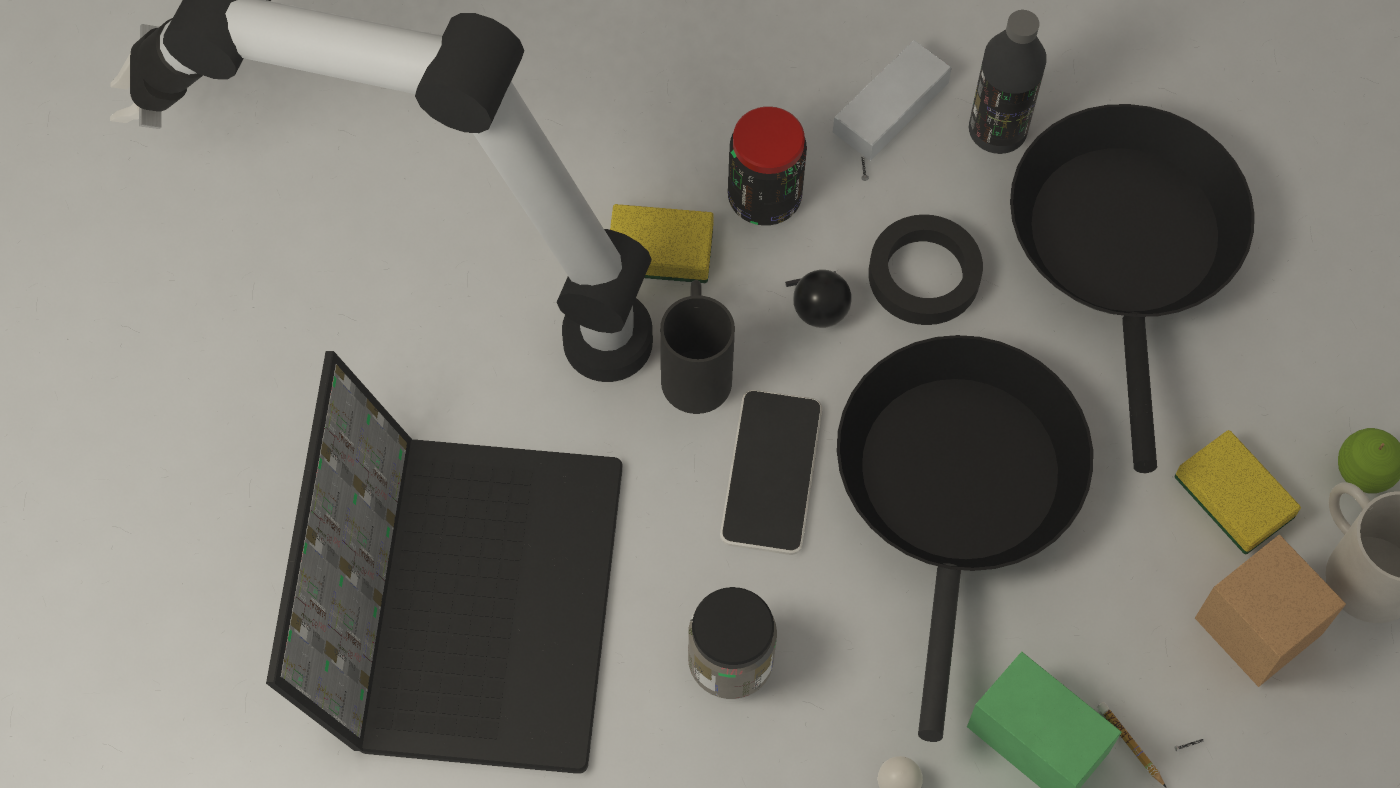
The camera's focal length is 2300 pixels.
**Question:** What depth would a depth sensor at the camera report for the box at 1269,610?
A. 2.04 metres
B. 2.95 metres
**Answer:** A. 2.04 metres

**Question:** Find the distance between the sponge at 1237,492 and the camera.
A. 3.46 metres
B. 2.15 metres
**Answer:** B. 2.15 metres

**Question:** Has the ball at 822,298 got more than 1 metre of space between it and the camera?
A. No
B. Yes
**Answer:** B. Yes

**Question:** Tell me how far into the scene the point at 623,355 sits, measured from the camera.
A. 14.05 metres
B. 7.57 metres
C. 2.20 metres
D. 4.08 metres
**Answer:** C. 2.20 metres

